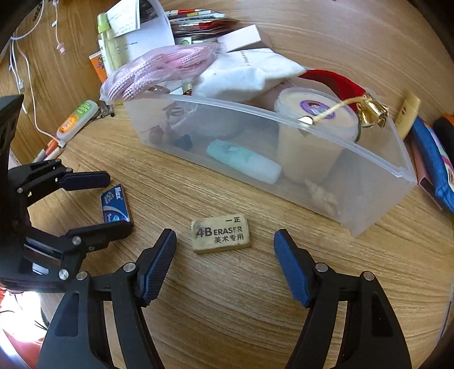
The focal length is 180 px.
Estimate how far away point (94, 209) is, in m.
0.14
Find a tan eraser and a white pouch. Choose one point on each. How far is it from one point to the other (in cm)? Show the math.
Tan eraser: pixel (226, 232), depth ≈ 11.7 cm
White pouch: pixel (238, 76), depth ≈ 12.2 cm
Offset across the image ≈ 12.2 cm
Depth offset = 12.2 - 11.7 = 0.5 cm
Total distance = sqrt(offset across the image^2 + depth offset^2) = sqrt(12.2^2 + 0.5^2) = 12.2 cm
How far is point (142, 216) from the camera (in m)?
0.14
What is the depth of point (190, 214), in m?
0.14
